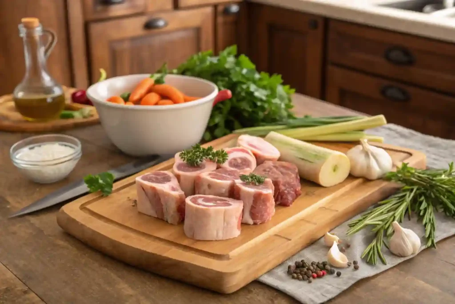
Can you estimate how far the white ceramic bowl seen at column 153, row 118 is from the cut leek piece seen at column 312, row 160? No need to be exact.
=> About 9 in.
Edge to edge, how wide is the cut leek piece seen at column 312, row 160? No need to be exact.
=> About 2 in.
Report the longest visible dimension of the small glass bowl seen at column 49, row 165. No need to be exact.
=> About 4 in.
